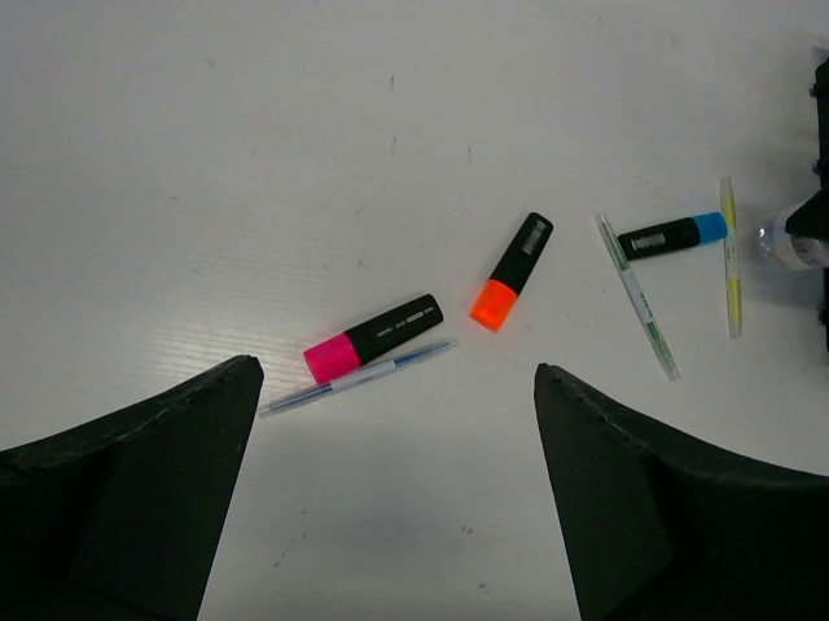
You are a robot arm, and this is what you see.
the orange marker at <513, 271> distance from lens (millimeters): 395
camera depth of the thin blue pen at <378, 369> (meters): 0.368
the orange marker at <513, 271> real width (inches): 1.0
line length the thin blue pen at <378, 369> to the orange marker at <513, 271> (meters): 0.129
